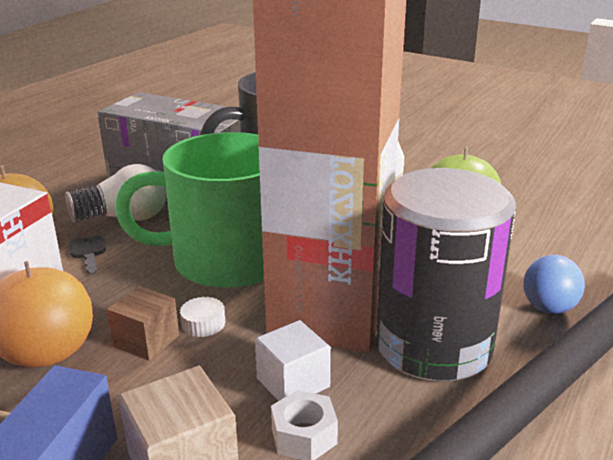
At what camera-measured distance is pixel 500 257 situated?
0.39m

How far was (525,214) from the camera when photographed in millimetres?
611

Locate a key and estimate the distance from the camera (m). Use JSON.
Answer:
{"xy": [88, 250], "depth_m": 0.557}

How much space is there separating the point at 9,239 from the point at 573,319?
1.210 feet

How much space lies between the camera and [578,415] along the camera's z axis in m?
0.40

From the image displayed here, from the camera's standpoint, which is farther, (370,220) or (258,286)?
(258,286)

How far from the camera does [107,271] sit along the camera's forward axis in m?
0.54

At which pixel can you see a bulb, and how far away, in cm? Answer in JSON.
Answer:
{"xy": [106, 195], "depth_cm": 57.6}

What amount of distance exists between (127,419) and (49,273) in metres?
0.12

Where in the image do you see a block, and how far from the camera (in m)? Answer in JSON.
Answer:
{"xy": [179, 420], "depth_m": 0.340}

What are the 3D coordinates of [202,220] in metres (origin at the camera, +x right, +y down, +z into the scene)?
(-0.071, -0.007, 0.493)

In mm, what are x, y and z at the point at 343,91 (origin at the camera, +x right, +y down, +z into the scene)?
(19, -72, 372)

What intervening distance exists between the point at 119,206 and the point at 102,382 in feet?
0.59

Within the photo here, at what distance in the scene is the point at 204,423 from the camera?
338mm

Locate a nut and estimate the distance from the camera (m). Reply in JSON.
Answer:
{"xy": [304, 437], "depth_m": 0.365}

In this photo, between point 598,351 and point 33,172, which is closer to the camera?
point 598,351

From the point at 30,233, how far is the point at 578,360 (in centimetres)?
34.7

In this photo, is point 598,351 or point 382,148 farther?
point 598,351

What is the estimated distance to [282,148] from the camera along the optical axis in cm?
39.8

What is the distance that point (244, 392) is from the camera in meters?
0.42

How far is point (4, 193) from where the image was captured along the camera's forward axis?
0.47 m
